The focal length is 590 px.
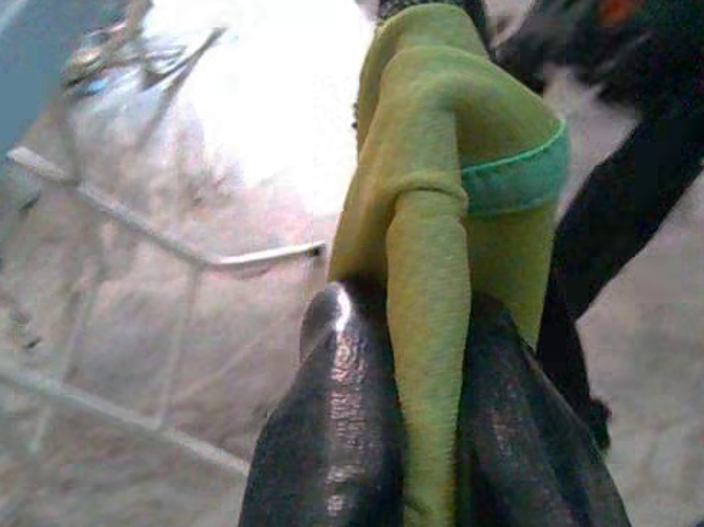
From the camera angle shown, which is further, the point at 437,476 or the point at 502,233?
the point at 502,233

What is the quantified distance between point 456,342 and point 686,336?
3.081 ft

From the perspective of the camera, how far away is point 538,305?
9.4 centimetres

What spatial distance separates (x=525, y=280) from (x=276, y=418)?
0.153 feet

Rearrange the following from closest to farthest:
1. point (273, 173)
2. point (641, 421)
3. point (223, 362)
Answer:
point (641, 421), point (223, 362), point (273, 173)

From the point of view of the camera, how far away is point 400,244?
0.230 feet

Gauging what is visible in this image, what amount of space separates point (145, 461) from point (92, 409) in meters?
0.235

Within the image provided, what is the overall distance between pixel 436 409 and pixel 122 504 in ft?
3.319

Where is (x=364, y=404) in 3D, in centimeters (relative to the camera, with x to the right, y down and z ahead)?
(0.1, 1.4, 5.9)

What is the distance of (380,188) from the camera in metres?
0.074

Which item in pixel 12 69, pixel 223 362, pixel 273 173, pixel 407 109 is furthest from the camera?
pixel 273 173

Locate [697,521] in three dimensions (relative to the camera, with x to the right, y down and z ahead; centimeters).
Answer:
(43.9, 32.9, 72.1)

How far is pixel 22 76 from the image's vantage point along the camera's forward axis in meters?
0.339

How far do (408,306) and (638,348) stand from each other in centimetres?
91.6

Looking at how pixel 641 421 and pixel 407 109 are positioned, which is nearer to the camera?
pixel 407 109

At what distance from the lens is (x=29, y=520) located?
3.133 feet

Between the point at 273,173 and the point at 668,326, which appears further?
the point at 273,173

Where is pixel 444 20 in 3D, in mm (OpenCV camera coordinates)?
(15, -39, 95)

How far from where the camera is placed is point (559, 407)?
0.060m

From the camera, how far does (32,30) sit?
13.97 inches

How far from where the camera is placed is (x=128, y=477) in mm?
951

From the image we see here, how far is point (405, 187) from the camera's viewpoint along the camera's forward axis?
0.072m

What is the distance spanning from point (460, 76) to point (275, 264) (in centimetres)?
109.6
